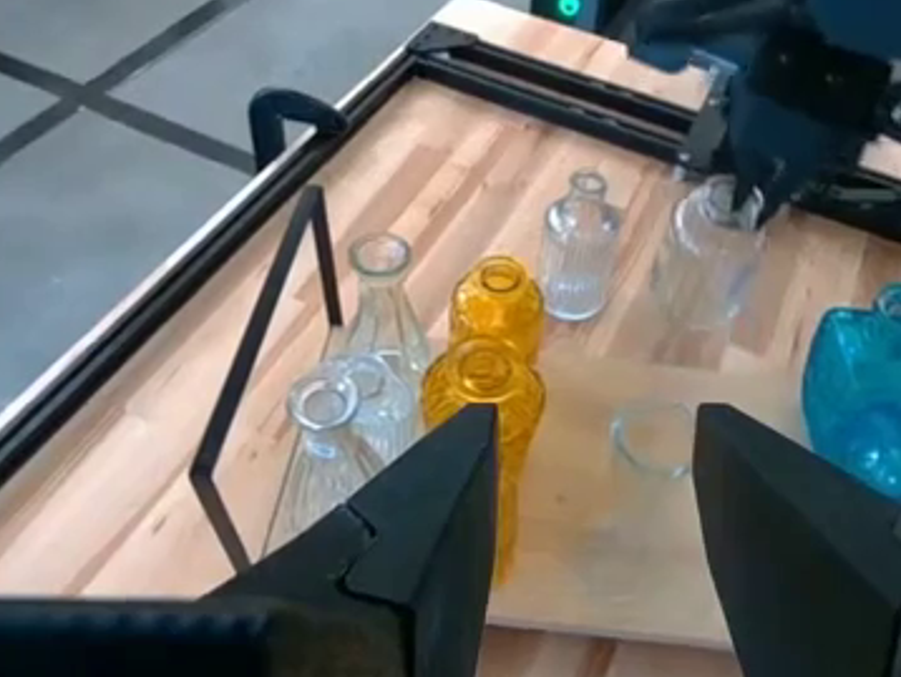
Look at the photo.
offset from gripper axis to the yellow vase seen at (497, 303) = left: 34 mm and down: 121 mm
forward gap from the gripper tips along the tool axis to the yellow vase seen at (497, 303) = 381 mm
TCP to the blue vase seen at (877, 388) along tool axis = 350 mm
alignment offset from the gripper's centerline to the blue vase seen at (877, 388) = right: 197 mm and down: 165 mm
